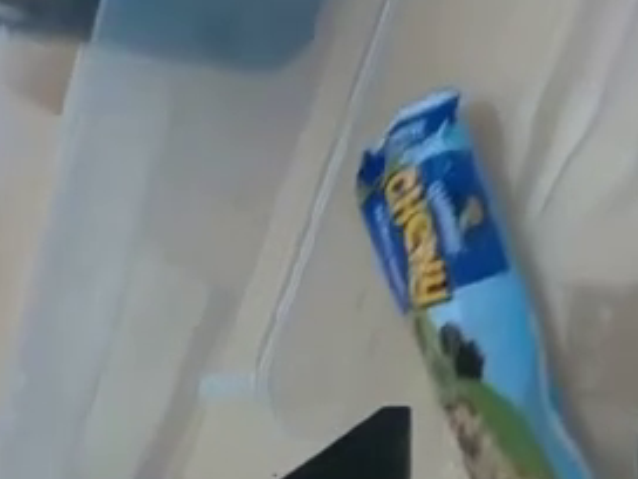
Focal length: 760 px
Depth comparison of the surface at (198,85) and the surface at (444,137): the farther is the surface at (198,85).
Depth comparison of the surface at (22,200) and the surface at (554,135): the farther is the surface at (22,200).
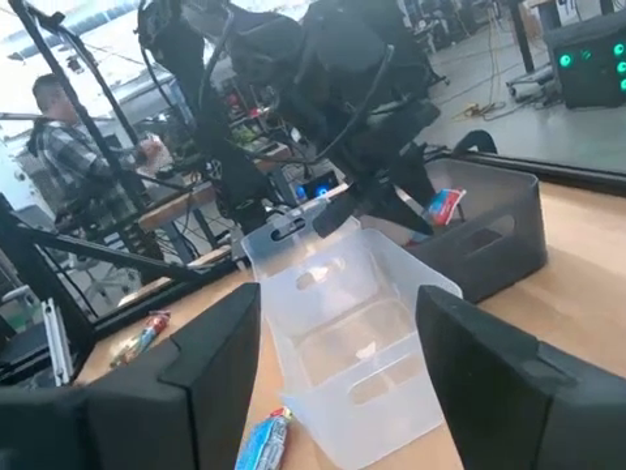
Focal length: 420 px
Depth comparison of the surface at (387,156) and the surface at (103,251): the farther is the surface at (103,251).
Depth comparison of the surface at (393,370) and the surface at (604,372): the farther is the surface at (393,370).
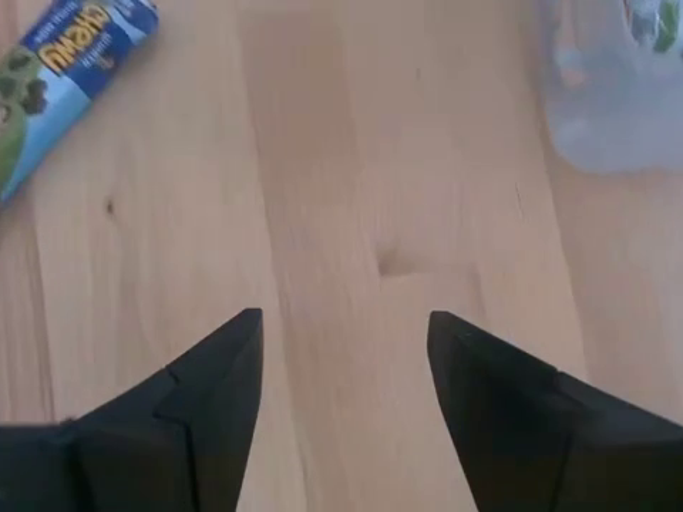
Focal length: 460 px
Depth comparison of the surface at (524,172) and the surface at (117,90): the farther is the surface at (524,172).
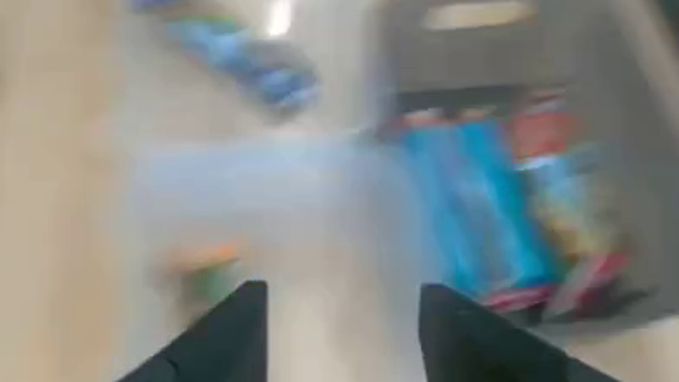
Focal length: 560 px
Depth comparison of the surface at (303,52) and the surface at (385,198): the farther is the surface at (303,52).
